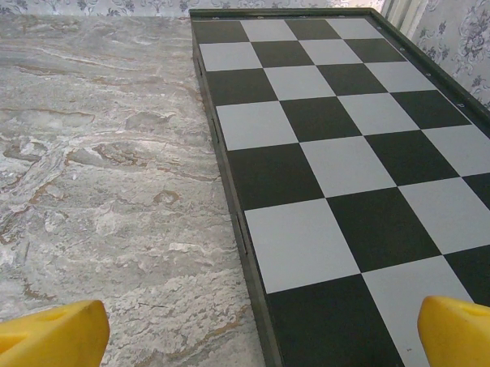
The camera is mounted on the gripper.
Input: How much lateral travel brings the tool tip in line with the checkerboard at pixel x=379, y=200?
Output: right 2.2 inches
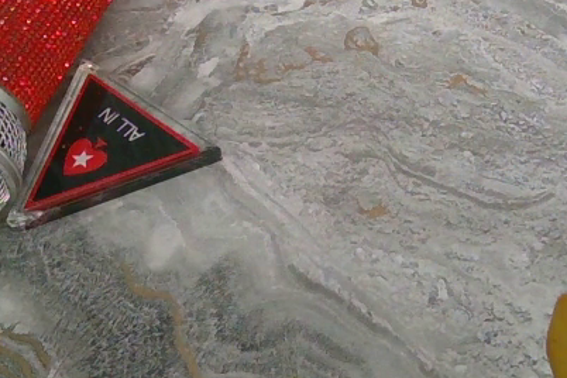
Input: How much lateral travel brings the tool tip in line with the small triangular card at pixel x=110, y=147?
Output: left 2.1 inches
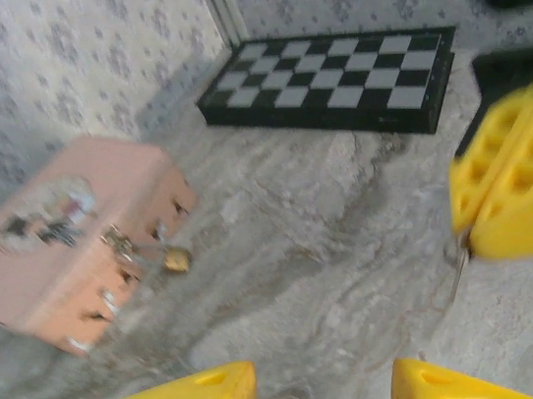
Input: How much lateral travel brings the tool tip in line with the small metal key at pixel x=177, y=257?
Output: left 6.5 inches
